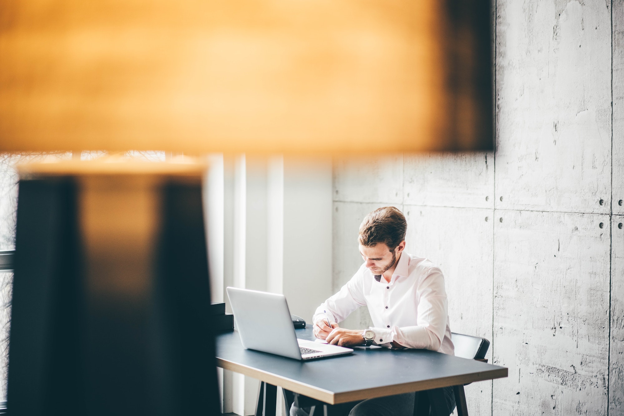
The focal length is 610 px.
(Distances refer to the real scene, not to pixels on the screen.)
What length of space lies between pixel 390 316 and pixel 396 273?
25 cm

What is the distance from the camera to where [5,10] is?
0.81 ft

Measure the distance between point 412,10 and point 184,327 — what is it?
0.22 metres

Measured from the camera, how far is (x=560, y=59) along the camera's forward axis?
11.5 feet

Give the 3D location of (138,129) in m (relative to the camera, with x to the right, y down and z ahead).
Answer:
(-0.07, -0.03, 0.26)

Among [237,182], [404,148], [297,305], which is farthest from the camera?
[297,305]

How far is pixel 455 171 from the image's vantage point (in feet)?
13.3

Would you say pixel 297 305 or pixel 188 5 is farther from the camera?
pixel 297 305

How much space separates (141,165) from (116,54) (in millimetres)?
66

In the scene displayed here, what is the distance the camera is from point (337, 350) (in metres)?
2.79

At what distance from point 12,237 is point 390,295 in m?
3.05

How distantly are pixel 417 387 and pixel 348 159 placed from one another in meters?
2.17

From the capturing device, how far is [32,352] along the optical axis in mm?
352

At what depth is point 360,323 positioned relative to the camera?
5.18 m

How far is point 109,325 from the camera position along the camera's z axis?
1.12 ft

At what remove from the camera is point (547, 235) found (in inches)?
143

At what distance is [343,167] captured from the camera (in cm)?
33

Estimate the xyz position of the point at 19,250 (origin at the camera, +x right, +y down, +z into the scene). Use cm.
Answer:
(-16, 2, 33)

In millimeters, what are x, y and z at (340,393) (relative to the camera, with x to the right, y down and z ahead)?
(101, 661, 2162)

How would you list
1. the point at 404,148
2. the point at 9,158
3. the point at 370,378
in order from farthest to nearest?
the point at 370,378 → the point at 404,148 → the point at 9,158

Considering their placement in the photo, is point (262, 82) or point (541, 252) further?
point (541, 252)

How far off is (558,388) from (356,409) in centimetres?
140
